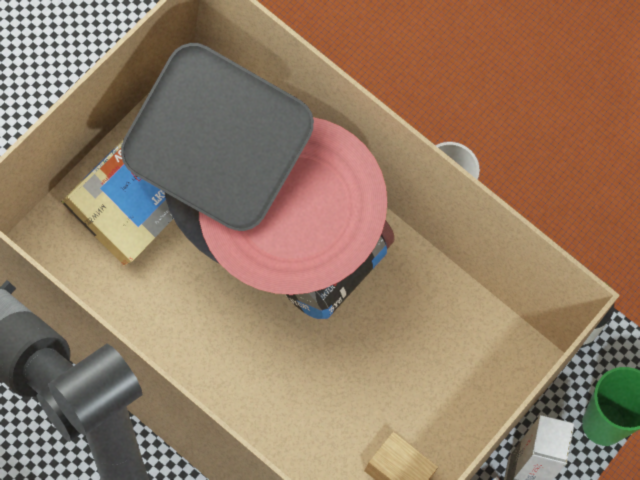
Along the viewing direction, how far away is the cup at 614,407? 243 cm
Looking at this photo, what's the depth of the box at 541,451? 222 cm
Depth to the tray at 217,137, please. 231 cm
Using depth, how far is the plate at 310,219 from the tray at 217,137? 14 cm
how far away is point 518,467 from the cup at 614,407 19 cm
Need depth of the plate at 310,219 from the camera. 233 cm
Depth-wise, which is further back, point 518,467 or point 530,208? point 530,208
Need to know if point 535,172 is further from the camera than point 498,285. yes
